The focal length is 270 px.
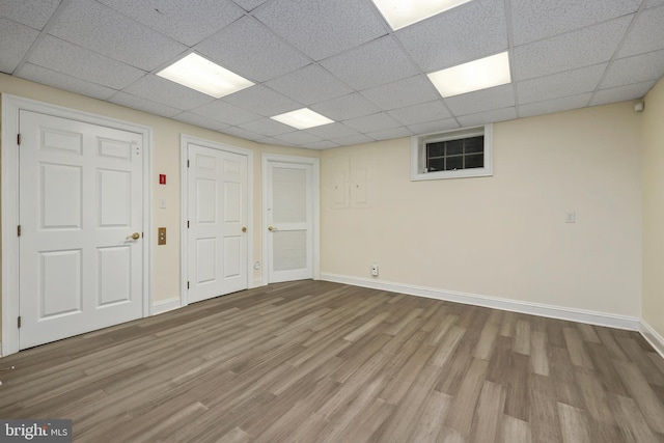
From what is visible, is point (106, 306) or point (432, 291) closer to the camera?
point (106, 306)

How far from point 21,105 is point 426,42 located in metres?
3.55

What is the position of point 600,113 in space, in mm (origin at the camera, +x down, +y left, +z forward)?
(-1214, -3017, 3084)

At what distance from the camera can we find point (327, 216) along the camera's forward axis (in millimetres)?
5273

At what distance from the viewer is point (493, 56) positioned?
2230 mm

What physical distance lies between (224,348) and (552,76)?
152 inches

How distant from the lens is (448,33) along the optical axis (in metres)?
1.92

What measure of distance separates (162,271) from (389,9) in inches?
145

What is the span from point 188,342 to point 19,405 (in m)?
1.08

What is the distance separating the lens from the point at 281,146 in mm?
4941

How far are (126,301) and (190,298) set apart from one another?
2.52 feet

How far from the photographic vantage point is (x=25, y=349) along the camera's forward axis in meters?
2.51

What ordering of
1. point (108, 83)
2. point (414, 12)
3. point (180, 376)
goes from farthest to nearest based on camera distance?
point (108, 83)
point (180, 376)
point (414, 12)

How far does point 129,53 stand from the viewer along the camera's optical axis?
83.4 inches

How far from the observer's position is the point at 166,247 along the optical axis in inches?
140

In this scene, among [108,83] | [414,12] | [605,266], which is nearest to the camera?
[414,12]

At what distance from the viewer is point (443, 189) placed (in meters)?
4.06

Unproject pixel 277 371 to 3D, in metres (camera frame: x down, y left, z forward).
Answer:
(1.17, 0.43, 2.14)

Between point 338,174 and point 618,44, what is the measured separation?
12.1 ft

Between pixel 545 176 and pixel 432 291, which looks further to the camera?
pixel 432 291

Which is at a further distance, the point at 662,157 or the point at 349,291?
the point at 349,291

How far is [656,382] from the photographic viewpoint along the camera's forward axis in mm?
1999

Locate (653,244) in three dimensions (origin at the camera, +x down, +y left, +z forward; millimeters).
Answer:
(219, -3080, 2629)
